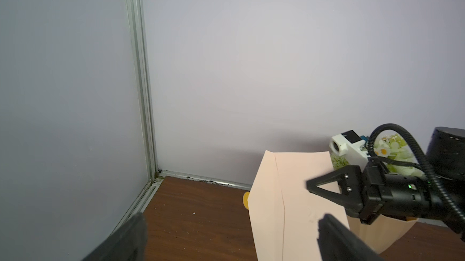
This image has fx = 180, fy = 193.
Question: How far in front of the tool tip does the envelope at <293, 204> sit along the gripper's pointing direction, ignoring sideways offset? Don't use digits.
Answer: Fourteen centimetres

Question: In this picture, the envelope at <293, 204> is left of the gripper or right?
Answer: Right

